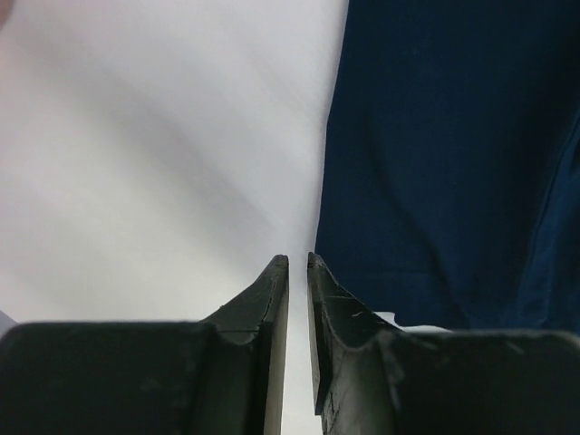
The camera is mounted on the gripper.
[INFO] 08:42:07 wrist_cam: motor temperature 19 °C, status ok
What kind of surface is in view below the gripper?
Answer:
It is a plain, smooth white surface with soft shadows across it.
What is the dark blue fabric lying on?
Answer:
A white surface
What's the depth of pixel column 551, row 140 in this frame? Roughly is fine.
Answer:
I'd say 7 inches.
How far away from the viewer does the point at column 453, row 154 sit? Roughly is fine.
Answer:
About 8 inches from the camera.
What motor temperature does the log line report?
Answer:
19 °C
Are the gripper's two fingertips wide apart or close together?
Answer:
Close together, with a narrow gap
